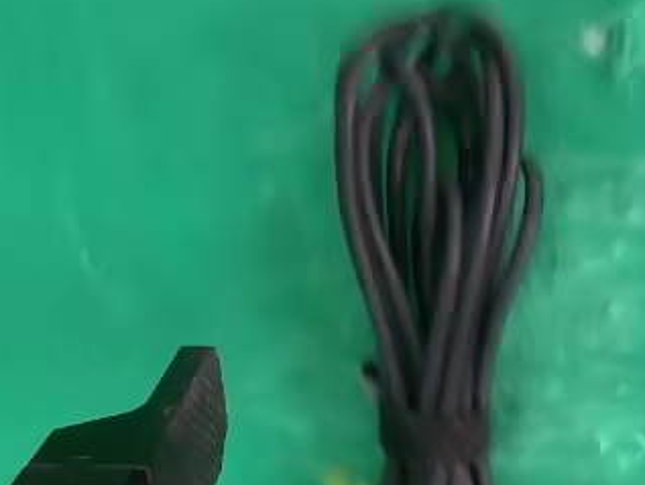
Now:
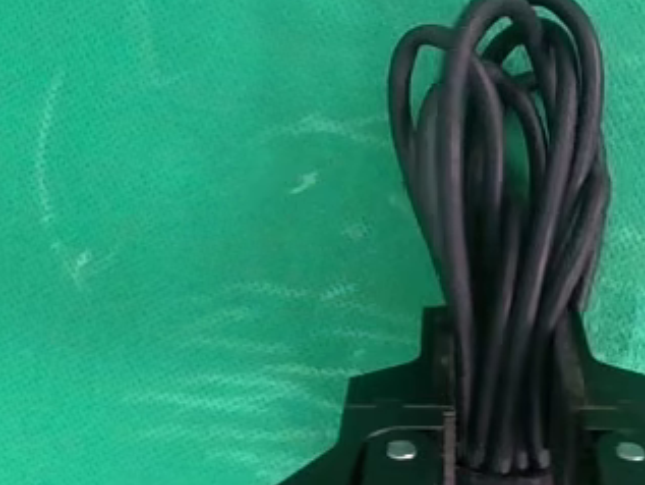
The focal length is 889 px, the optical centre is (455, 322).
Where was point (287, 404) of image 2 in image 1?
[299, 371]
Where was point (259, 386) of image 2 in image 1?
[275, 358]
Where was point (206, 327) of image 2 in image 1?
[223, 321]
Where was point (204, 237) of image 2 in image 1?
[202, 252]
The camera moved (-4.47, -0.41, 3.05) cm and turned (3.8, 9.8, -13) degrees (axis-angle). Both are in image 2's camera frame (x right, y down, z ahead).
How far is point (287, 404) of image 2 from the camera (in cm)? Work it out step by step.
In image 1: (299, 371)
Lens distortion: small
With the camera's turn undone = (299, 371) rotated by (-3.8, -9.8, 13) degrees = (121, 378)
Parallax in x = 121 - 287 = -166 px
Pixels from centre = 121 - 455 = -334 px
Depth = (focal length * move right - pixels from centre * move ahead) / parallax = (889 * (-4.47) - (-334) * 3.05) / (-166) = (-3973.83 - (-1018.7)) / (-166) = -2955.13 / (-166) = 17.8 cm
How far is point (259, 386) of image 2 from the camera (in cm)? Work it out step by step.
In image 1: (275, 358)
Lens distortion: small
With the camera's turn undone = (275, 358) rotated by (-3.8, -9.8, 13) degrees = (99, 359)
Parallax in x = 99 - 259 = -160 px
Pixels from centre = 99 - 455 = -356 px
Depth = (focal length * move right - pixels from centre * move ahead) / parallax = (889 * (-4.47) - (-356) * 3.05) / (-160) = (-3973.83 - (-1085.8)) / (-160) = -2888.03 / (-160) = 18.1 cm
